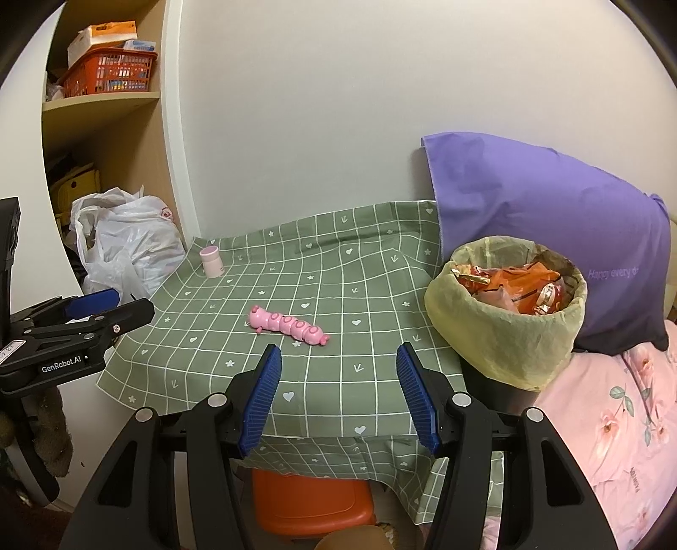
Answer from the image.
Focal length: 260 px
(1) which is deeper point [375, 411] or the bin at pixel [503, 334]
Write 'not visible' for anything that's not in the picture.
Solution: point [375, 411]
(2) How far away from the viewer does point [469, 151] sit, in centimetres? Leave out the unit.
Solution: 43.9
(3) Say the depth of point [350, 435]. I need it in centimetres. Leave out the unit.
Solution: 31.3
